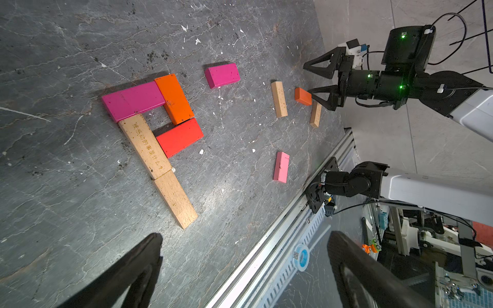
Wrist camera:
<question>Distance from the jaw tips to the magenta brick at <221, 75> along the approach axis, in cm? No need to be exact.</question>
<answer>24</answer>
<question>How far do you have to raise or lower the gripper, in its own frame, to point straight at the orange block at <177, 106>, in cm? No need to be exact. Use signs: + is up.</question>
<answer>3</answer>
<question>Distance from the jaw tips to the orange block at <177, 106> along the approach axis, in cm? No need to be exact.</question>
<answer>17</answer>
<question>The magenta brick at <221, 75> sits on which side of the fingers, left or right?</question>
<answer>left</answer>
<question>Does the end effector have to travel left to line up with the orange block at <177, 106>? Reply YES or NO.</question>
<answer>YES</answer>
